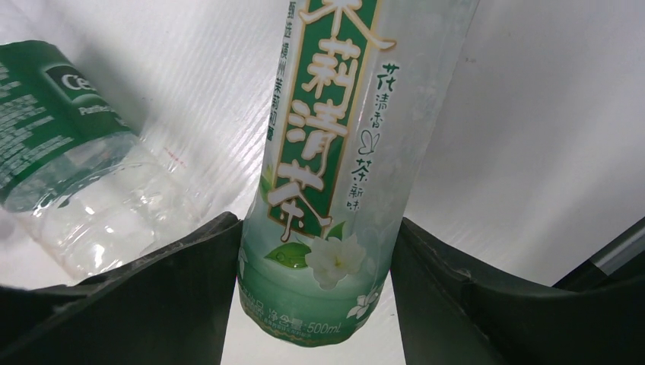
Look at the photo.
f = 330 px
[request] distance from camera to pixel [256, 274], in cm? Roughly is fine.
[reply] 11 centimeters
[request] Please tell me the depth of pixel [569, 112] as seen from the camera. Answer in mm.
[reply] 153 millimeters
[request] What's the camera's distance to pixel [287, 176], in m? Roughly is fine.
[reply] 0.10 meters
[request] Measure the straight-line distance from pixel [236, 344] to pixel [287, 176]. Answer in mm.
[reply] 183 millimeters
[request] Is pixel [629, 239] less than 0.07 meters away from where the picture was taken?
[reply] No
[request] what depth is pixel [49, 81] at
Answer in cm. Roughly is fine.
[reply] 15 centimeters
